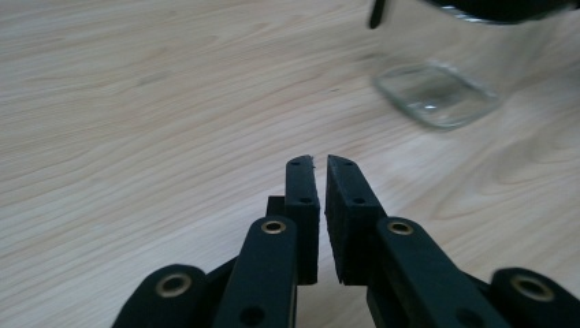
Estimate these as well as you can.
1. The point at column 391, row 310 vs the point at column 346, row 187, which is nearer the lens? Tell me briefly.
I'd say the point at column 391, row 310.
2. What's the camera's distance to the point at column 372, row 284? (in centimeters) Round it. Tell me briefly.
It's 7 cm away.
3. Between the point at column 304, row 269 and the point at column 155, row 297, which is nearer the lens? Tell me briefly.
The point at column 155, row 297, by the look of it.
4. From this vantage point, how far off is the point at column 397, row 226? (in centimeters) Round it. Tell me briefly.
About 7 cm.
